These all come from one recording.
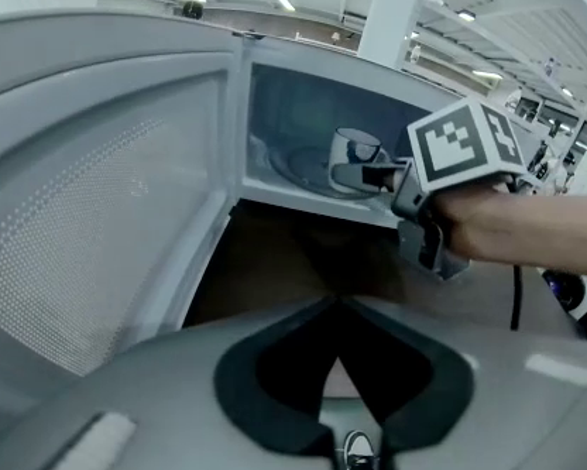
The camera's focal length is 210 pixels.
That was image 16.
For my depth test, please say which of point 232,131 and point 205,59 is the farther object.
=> point 232,131
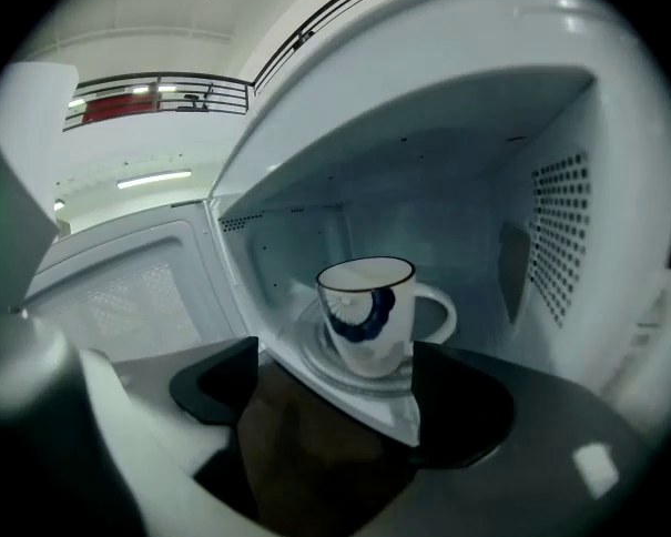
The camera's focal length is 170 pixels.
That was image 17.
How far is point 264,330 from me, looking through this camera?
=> 21.8 centimetres
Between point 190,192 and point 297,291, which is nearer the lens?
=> point 297,291
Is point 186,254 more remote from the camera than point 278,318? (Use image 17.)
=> no
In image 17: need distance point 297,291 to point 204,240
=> 15.8 centimetres
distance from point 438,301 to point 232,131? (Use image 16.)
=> 36.0 centimetres
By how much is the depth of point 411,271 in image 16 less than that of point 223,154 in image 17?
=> 198.7 centimetres
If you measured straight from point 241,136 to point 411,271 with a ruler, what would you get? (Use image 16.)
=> 31.2 centimetres
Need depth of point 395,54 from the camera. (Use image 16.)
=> 80.9 centimetres
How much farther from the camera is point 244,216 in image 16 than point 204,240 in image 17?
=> 16.9 centimetres
